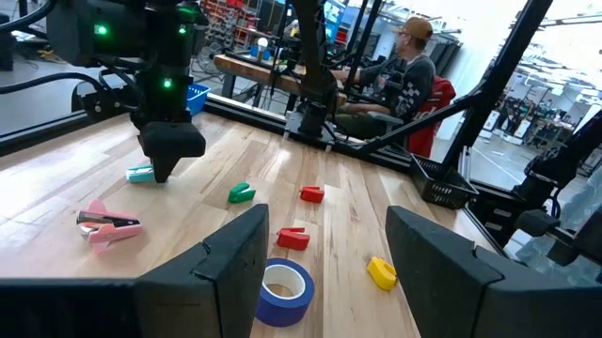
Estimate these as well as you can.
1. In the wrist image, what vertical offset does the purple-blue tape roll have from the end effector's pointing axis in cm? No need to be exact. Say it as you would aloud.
Down by fifteen centimetres.
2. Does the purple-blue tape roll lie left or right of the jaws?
Left.
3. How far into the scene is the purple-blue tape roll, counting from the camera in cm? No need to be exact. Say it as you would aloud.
Twenty-seven centimetres.
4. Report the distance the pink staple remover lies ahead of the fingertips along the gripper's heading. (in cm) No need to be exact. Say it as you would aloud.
Seventeen centimetres.
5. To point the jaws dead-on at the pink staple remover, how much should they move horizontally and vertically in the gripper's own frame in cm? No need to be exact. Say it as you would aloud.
Left by twenty-one centimetres, down by ten centimetres.
